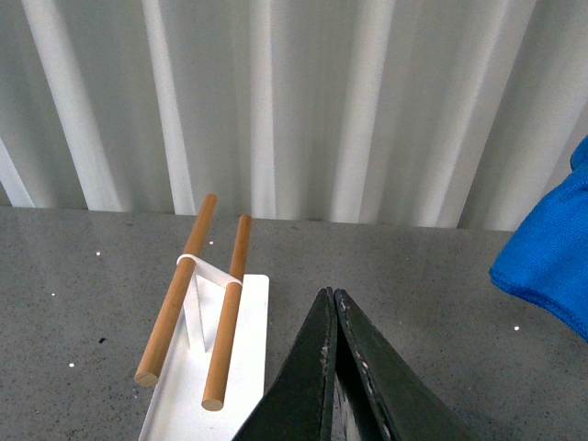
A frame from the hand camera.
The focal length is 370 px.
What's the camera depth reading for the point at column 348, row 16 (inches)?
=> 19.7 inches
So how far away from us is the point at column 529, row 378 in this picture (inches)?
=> 15.8 inches
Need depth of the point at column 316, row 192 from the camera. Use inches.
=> 26.3 inches
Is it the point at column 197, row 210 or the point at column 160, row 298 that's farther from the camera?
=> the point at column 197, row 210
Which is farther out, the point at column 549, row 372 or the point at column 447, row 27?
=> the point at column 447, row 27
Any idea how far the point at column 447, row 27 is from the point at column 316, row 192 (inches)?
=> 12.6 inches
